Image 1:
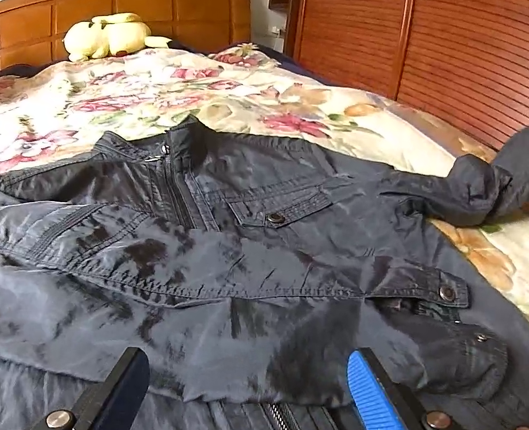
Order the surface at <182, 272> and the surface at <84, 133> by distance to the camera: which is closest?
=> The surface at <182, 272> and the surface at <84, 133> differ in depth, and the closer of them is the surface at <182, 272>.
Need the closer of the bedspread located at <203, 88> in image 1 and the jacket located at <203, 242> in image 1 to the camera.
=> Of the bedspread located at <203, 88> in image 1 and the jacket located at <203, 242> in image 1, the one in front from the camera's view is the jacket.
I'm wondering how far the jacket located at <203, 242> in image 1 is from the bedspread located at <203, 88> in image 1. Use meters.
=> In the real scene, the bedspread located at <203, 88> in image 1 and the jacket located at <203, 242> in image 1 are separated by 0.712 m, point to point.
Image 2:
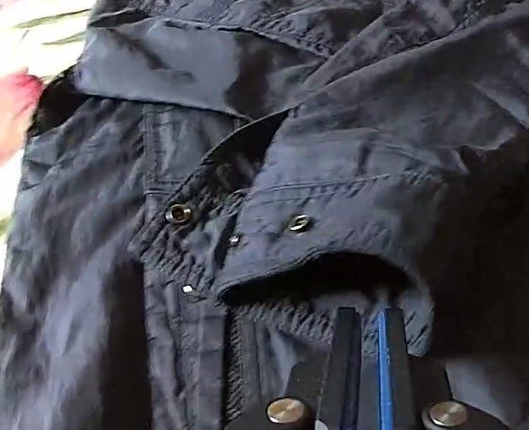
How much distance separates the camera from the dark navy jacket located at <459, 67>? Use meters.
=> The dark navy jacket located at <459, 67> appears at a camera distance of 0.246 m.
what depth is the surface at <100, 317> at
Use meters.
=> The distance between the lens and the surface at <100, 317> is 0.182 m.
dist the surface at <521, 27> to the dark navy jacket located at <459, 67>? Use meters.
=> From the surface at <521, 27> to the dark navy jacket located at <459, 67> it is 0.076 m.
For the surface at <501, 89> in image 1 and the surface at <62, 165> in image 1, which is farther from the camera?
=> Between the surface at <501, 89> in image 1 and the surface at <62, 165> in image 1, the greater distance from the camera belongs to the surface at <501, 89> in image 1.
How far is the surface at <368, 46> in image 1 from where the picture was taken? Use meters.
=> The distance from the camera to the surface at <368, 46> in image 1 is 1.073 m.
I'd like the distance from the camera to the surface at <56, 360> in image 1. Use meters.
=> The estimated depth of the surface at <56, 360> in image 1 from the camera is 0.162 m.
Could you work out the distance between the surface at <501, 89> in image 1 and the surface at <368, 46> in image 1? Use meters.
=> The actual distance between the surface at <501, 89> in image 1 and the surface at <368, 46> in image 1 is close to 0.552 m.
